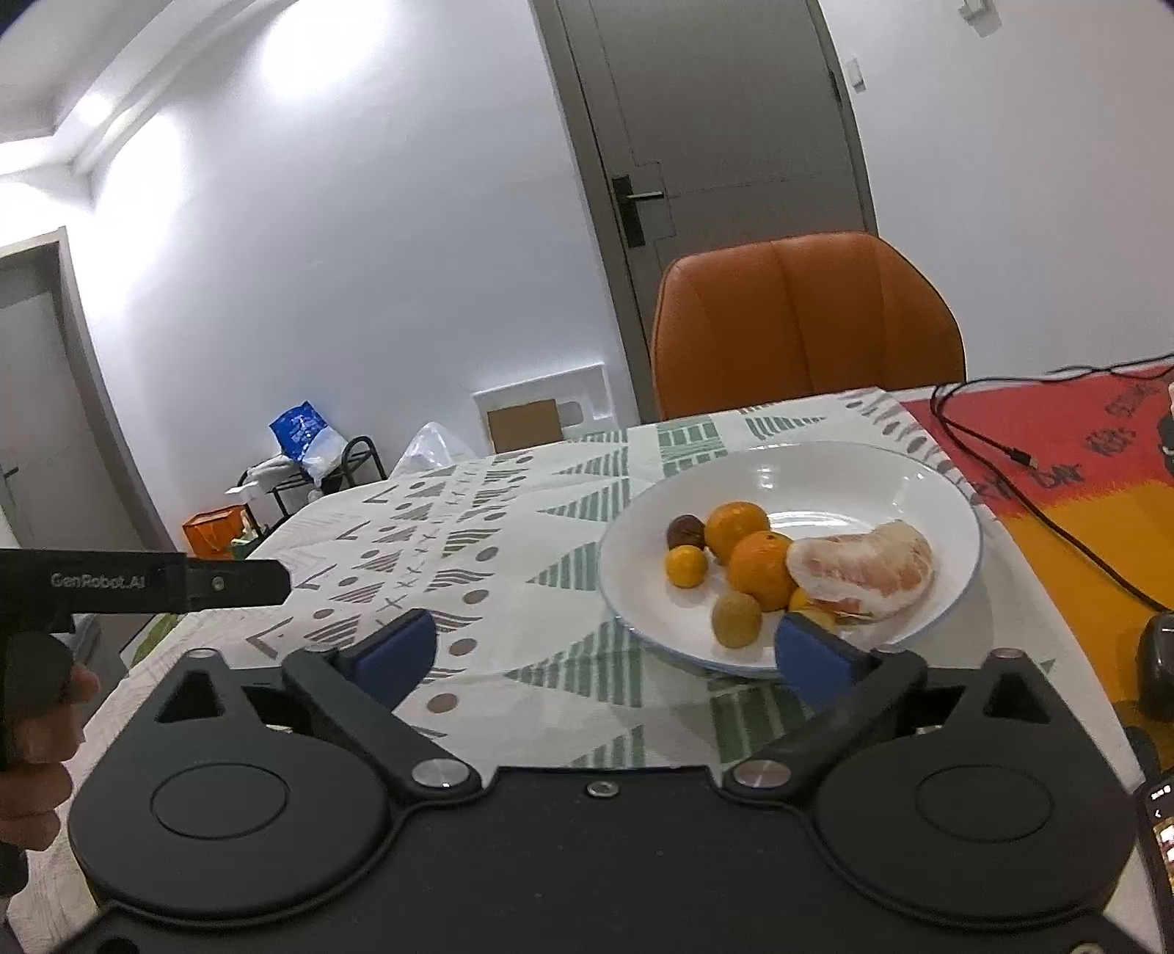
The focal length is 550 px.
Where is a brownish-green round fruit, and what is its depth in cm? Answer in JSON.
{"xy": [735, 617], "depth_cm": 24.6}
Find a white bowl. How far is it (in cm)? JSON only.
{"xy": [817, 488], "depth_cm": 33.3}
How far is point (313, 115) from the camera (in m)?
1.420
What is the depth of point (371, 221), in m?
1.598
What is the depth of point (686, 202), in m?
1.500
